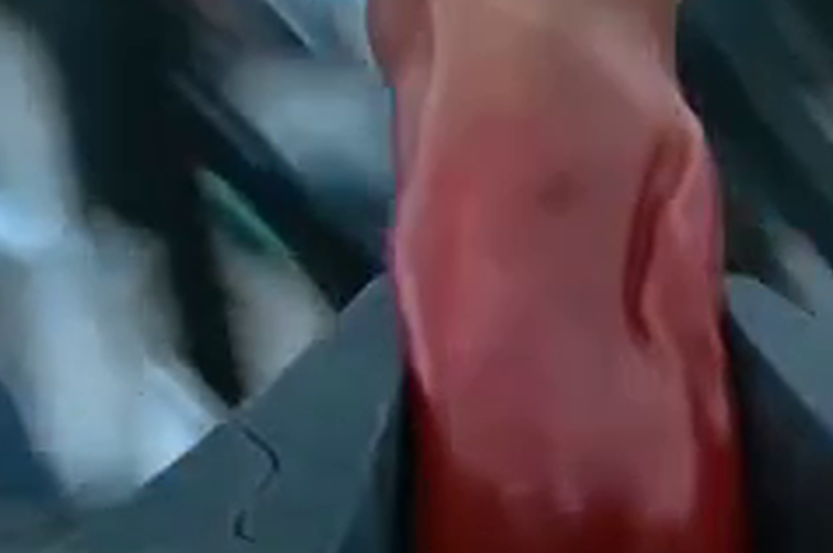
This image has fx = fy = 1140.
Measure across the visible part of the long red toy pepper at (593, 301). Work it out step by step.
Physical size ≈ 2.5 cm
Edges: (400, 309), (719, 296)
Size in the image = √((719 − 400)² + (309 − 296)²) = 319 px
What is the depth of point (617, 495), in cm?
7.9
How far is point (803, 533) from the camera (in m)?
0.077
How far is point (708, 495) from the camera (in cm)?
8.0
